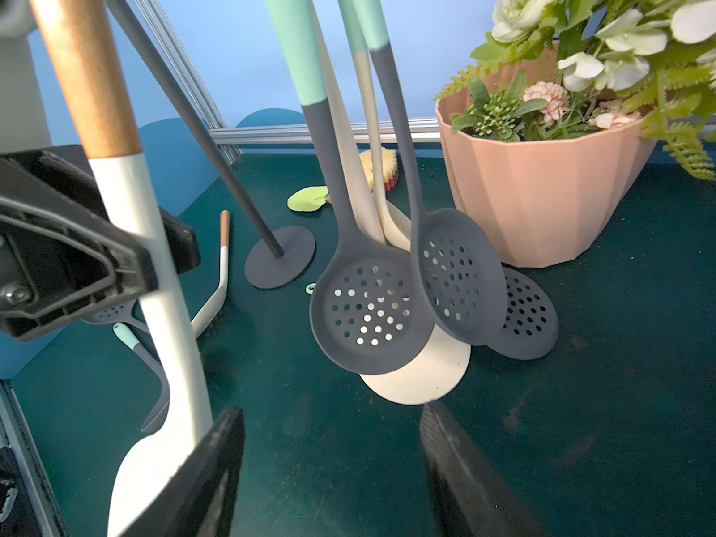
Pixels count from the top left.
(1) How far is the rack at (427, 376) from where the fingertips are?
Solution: 27.6 cm away.
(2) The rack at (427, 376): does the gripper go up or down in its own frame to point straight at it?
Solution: Go down.
